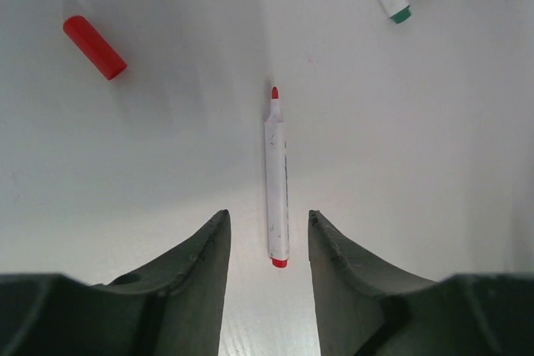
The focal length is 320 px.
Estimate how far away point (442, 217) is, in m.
0.242
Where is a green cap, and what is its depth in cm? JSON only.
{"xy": [403, 15], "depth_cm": 20.0}
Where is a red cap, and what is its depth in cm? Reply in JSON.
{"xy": [79, 30], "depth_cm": 15.6}
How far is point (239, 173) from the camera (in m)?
0.196
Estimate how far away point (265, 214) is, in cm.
20.6
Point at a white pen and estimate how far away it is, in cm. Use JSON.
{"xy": [274, 124], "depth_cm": 19.3}
